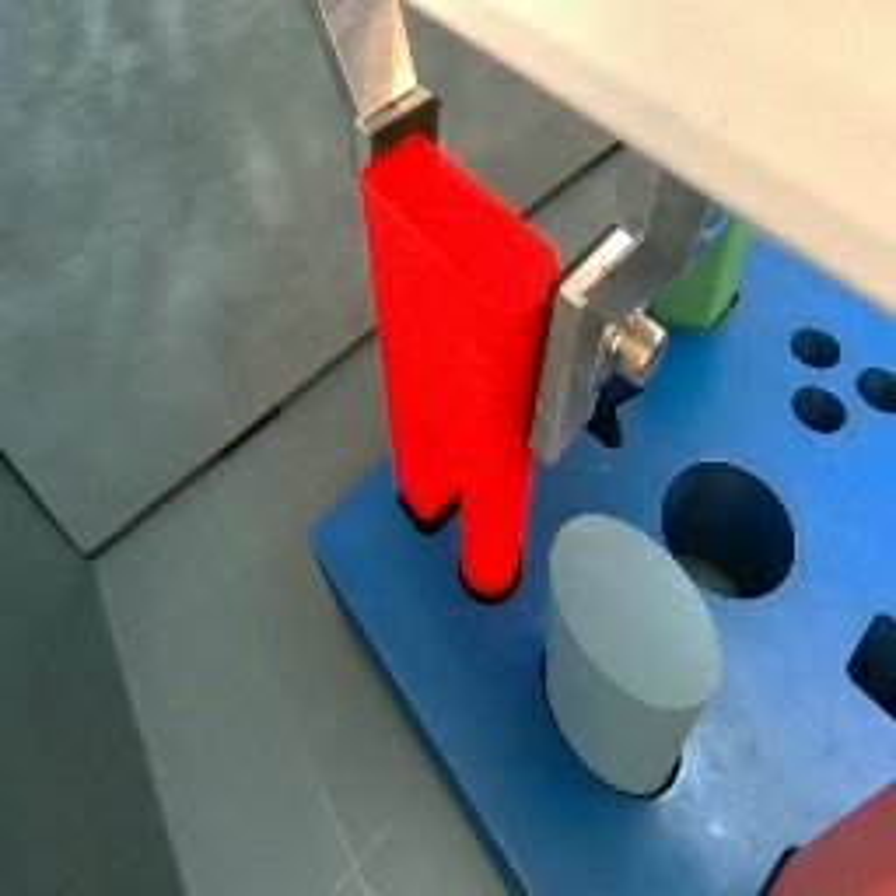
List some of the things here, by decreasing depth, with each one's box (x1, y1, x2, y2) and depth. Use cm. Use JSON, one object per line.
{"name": "green block", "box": [651, 217, 749, 329], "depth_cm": 22.9}
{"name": "blue board with holes", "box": [312, 238, 896, 896], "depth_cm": 20.4}
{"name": "gray oval cylinder", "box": [546, 514, 721, 794], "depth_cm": 12.3}

